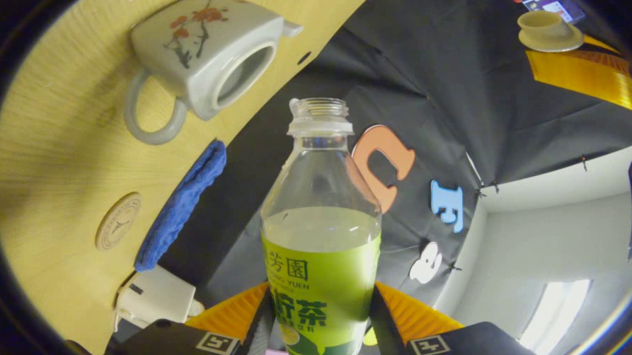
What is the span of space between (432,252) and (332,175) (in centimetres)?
125.6

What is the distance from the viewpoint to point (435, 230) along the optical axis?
3.591ft

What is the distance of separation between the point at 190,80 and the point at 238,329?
11.7cm

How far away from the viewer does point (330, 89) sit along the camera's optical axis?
0.842m

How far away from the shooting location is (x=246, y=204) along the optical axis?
662 mm

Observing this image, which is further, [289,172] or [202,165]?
[202,165]

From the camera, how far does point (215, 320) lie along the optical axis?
77mm

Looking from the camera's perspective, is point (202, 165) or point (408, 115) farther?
point (408, 115)

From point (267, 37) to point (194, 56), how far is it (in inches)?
1.54

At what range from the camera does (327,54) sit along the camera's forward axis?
2.793ft

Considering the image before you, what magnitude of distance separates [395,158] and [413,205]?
27.6 cm

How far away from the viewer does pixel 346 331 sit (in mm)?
96

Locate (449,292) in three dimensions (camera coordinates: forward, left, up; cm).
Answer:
(156.7, -121.2, -119.3)

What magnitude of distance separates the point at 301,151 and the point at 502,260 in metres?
2.596

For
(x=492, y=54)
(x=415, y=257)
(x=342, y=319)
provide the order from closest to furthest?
1. (x=342, y=319)
2. (x=492, y=54)
3. (x=415, y=257)

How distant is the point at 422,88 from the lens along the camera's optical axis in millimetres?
999

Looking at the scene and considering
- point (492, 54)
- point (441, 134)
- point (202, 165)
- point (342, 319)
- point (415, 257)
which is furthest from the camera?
point (441, 134)

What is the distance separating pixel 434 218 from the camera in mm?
1095

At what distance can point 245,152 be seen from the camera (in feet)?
2.220

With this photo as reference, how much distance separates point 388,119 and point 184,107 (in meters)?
1.003

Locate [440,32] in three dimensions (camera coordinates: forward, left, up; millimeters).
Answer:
(641, -499, 691)

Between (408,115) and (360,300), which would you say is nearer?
(360,300)

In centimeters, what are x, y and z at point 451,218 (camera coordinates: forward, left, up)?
(117.6, -81.3, -27.9)
